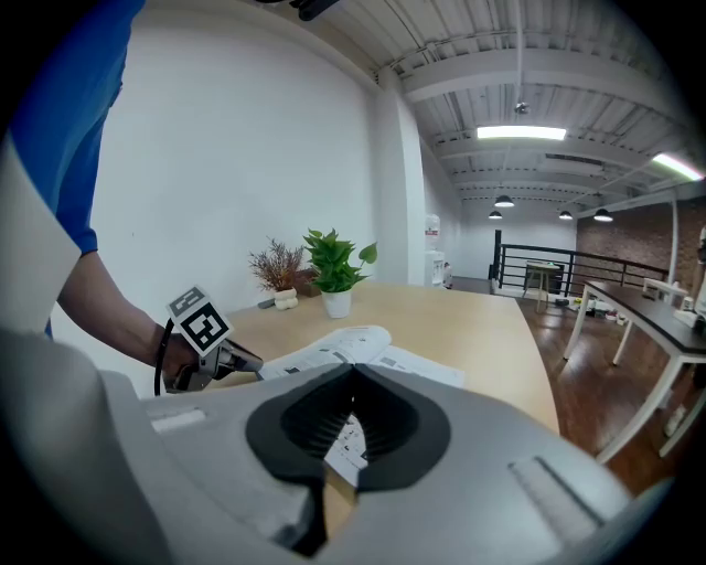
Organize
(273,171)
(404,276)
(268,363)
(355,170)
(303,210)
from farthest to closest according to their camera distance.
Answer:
1. (404,276)
2. (355,170)
3. (303,210)
4. (273,171)
5. (268,363)

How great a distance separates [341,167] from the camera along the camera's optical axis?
1059 millimetres

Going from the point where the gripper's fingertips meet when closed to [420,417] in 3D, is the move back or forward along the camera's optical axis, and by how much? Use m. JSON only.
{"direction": "back", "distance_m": 0.060}

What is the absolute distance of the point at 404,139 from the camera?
1.23 meters

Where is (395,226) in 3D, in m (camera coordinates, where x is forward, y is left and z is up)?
(1.442, -0.359, 0.493)

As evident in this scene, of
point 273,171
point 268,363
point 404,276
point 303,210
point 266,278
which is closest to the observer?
point 268,363

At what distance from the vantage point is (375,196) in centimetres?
141.6

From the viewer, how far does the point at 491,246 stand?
4.61m

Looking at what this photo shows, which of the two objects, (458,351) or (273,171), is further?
(273,171)

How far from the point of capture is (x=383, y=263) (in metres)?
1.58

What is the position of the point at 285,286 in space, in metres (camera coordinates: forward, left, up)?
(0.643, 0.286, -0.021)

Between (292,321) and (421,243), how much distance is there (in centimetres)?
155.8

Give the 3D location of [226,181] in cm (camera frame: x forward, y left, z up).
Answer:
(55.6, 56.6, 43.8)

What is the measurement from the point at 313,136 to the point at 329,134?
156 mm

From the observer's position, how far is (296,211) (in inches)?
33.72

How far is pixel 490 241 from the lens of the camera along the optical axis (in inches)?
181.20

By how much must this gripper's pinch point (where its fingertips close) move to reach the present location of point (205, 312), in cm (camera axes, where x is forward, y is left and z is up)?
(7.6, 20.0, 0.9)

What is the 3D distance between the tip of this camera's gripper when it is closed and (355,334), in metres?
0.24

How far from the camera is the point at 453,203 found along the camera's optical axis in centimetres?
425.3

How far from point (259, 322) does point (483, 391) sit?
65.9 cm

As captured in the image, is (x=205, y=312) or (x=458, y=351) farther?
(x=458, y=351)

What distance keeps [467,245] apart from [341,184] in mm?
5601

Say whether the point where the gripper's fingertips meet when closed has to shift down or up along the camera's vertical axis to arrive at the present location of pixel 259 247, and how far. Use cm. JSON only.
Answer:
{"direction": "up", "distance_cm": 21.5}

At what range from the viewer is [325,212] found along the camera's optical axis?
3.331 ft

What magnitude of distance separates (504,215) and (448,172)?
2500 mm

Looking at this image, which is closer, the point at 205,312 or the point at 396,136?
the point at 205,312

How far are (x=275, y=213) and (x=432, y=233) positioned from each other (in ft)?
6.17
